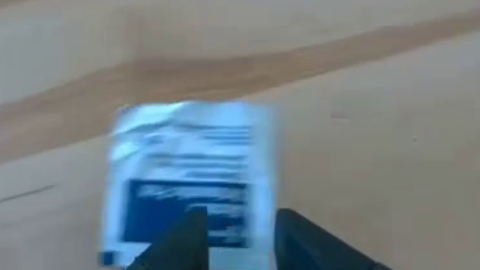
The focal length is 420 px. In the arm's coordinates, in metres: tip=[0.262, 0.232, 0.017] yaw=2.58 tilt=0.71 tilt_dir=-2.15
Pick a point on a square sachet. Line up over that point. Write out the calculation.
Square sachet: pixel (187, 184)
Going straight down, the gripper lands at: (244, 238)
Offset right in the image ~ -0.017 m
Offset up in the image ~ 0.016 m
Image right, in the arm's axes = (cos(yaw), sin(yaw)) = (cos(2.58), sin(2.58)) = (-0.846, 0.533)
Image up, in the arm's axes = (-sin(yaw), cos(yaw)) = (-0.533, -0.846)
Move = offset right * image right + offset up * image up = -0.017 * (-0.846, 0.533) + 0.016 * (-0.533, -0.846) = (0.006, -0.023) m
Target = tip + move = (0.262, 0.232) + (0.006, -0.023) = (0.268, 0.209) m
Length of the move = sqrt(0.006**2 + (-0.023)**2) = 0.024 m
Already lined up (within 0.02 m)? 0.024 >= 0.02, so no
